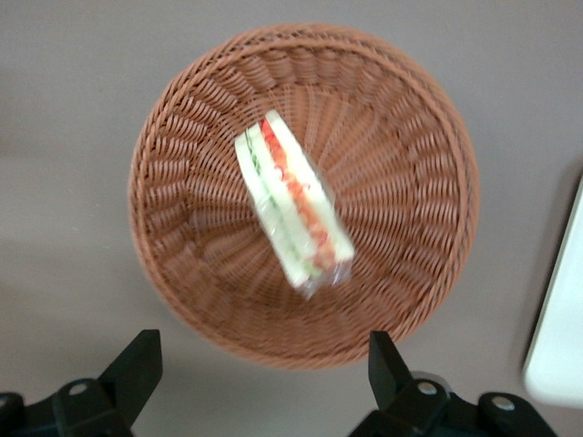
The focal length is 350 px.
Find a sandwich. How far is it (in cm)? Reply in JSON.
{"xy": [291, 214], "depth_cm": 24.4}
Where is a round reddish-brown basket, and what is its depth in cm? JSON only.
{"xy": [181, 274], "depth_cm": 32.8}
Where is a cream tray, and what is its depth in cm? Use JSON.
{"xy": [560, 345], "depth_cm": 37.4}
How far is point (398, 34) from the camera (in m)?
0.314
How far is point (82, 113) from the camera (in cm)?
33.2
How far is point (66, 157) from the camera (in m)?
0.341
